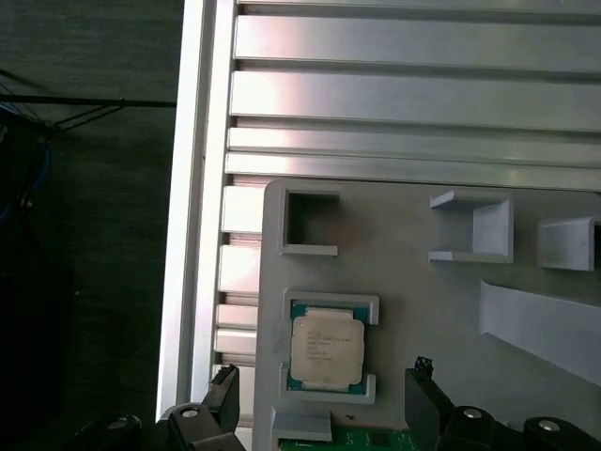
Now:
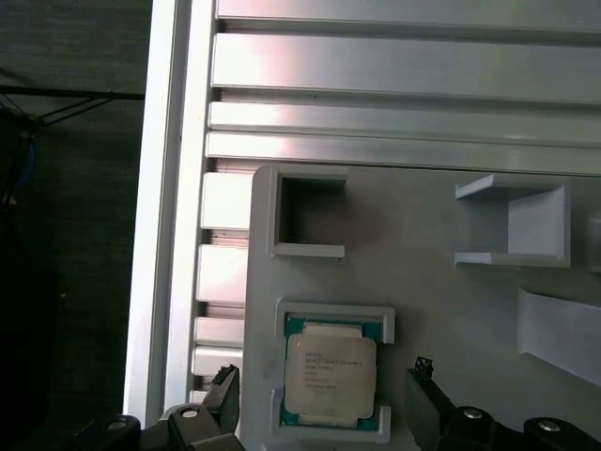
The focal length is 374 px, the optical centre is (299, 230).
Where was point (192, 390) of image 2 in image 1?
[214, 364]
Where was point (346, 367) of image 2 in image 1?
[340, 343]
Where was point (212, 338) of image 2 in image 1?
[231, 322]
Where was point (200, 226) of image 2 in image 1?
[221, 230]
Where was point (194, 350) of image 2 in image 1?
[216, 332]
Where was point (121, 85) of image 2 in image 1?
[133, 93]
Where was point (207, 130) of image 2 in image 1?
[226, 151]
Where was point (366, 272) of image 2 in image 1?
[357, 267]
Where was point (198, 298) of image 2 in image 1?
[219, 289]
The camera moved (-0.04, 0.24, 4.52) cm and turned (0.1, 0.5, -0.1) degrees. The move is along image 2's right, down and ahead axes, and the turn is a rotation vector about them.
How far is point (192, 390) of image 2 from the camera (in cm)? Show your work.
Same point in image 1: (214, 364)
Lens distortion: small
Without the rotation = (214, 364) rotated by (-0.1, -0.5, 0.1) degrees = (210, 365)
Disparity in y = 365 - 390 = -25 px
Pixels from centre = 365 - 230 = 135 px
Depth = (focal length * move down - pixels from centre * move ahead) / disparity = (374 * 0.24 - 135 * 4.52) / (-25) = (89.76 - 610.2) / (-25) = -520.44 / (-25) = 20.8 cm
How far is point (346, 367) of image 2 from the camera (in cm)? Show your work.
Same point in image 1: (340, 343)
Lens distortion: small
Without the rotation = (340, 343) rotated by (-0.1, -0.5, 0.1) degrees = (337, 344)
Disparity in y = 344 - 367 = -23 px
Pixels from centre = 344 - 230 = 114 px
Depth = (focal length * move down - pixels from centre * move ahead) / disparity = (374 * 0.24 - 114 * 4.52) / (-23) = (89.76 - 515.28) / (-23) = -425.52 / (-23) = 18.5 cm
